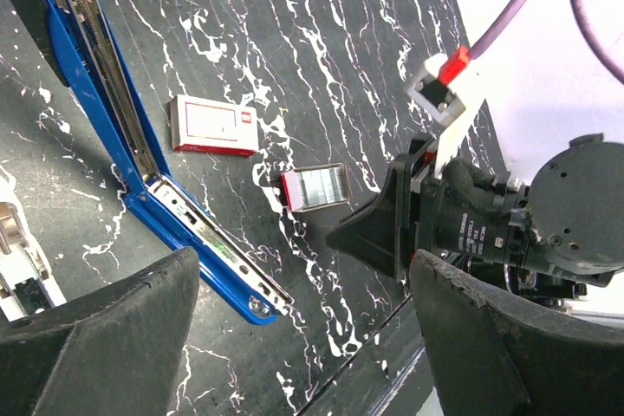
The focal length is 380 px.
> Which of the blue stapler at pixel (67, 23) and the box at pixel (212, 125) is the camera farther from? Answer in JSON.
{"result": "box"}
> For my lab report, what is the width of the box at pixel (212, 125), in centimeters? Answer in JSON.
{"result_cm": 4.0}
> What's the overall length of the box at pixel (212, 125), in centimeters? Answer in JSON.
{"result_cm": 6.9}
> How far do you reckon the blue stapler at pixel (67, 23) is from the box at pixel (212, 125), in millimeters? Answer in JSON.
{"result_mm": 139}
